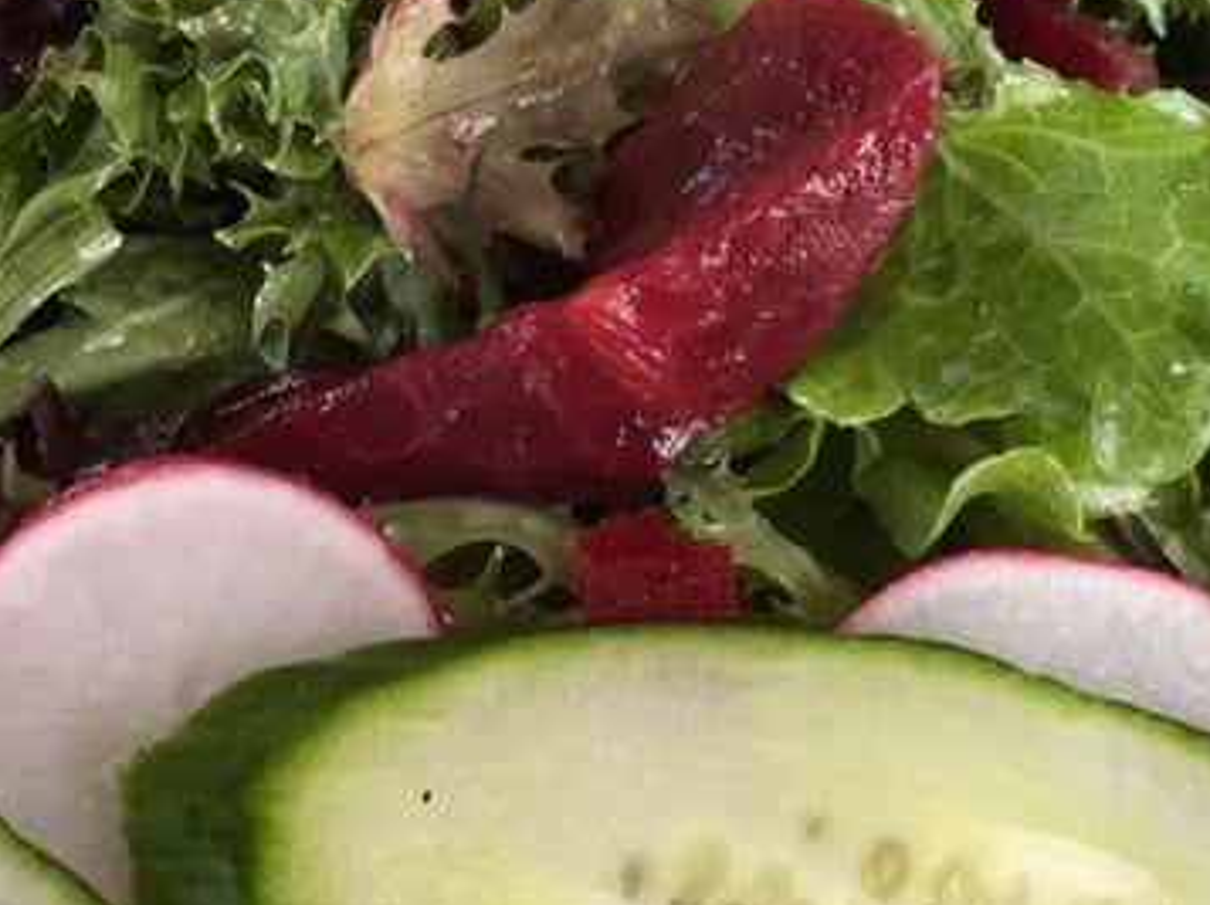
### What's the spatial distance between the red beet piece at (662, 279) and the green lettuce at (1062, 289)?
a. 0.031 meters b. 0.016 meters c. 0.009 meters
a

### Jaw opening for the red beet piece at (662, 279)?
0.018 meters

